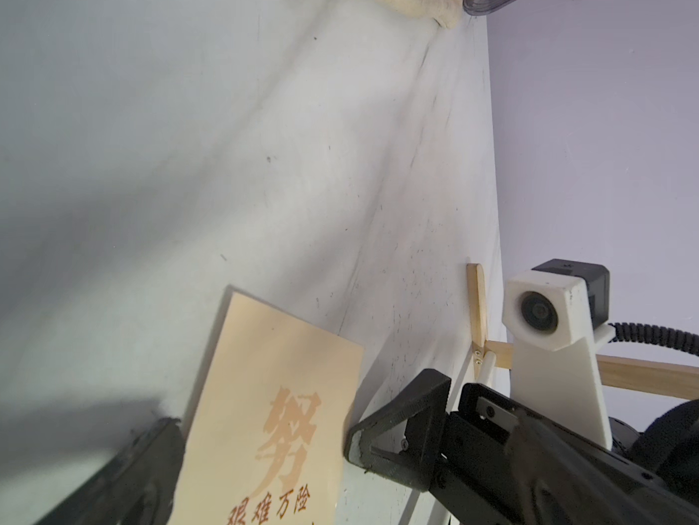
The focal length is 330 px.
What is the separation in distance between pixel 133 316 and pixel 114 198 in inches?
1.08

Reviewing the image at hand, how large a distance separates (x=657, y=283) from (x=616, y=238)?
9.7cm

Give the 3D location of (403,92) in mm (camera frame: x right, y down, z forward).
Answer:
(36, -105, 217)

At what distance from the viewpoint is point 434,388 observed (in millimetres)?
197

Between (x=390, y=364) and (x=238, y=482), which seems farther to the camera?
(x=390, y=364)

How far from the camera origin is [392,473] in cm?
18.6

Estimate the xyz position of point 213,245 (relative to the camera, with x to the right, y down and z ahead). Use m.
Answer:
(-0.042, -0.005, 0.103)

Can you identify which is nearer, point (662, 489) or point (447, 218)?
point (662, 489)

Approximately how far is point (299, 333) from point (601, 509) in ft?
0.33

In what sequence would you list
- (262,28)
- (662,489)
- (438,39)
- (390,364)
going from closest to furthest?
(262,28), (662,489), (390,364), (438,39)

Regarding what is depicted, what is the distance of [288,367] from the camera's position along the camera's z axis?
0.13 metres

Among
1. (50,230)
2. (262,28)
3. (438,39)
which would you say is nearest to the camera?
(50,230)

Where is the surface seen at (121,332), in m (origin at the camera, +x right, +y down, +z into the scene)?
(-0.056, 0.016, 0.083)

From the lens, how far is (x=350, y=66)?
0.16 meters

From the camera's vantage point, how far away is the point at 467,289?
37.4cm

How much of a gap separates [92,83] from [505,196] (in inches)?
26.31

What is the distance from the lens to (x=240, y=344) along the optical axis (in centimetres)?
11.3

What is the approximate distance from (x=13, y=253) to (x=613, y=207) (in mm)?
712

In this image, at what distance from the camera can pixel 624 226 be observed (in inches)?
22.01

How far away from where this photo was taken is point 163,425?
9.2 cm

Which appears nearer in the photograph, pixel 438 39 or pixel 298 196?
pixel 298 196

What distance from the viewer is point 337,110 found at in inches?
6.09

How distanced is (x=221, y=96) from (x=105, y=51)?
0.103 feet
